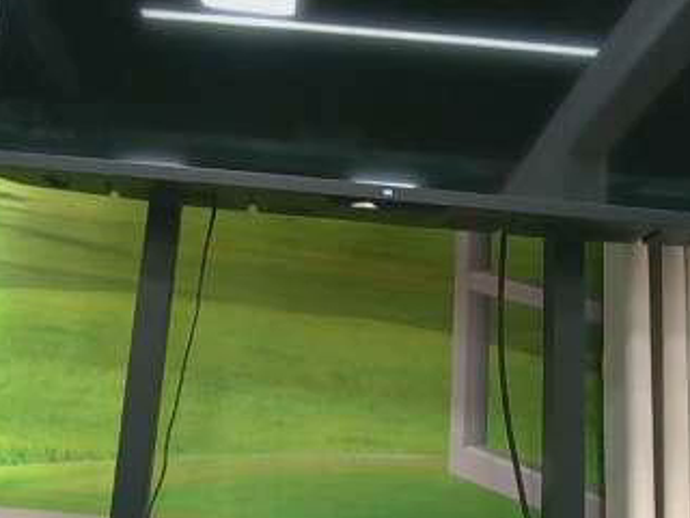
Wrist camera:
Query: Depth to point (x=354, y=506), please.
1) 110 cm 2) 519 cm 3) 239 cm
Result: 1
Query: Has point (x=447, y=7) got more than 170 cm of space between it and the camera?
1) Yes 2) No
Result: 2
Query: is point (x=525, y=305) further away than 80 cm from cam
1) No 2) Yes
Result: 2
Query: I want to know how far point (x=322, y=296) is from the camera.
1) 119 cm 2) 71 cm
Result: 1
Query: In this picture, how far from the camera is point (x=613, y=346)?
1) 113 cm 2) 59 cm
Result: 1
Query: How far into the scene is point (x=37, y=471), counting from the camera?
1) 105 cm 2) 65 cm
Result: 1
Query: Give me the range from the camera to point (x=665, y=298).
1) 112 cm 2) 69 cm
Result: 1
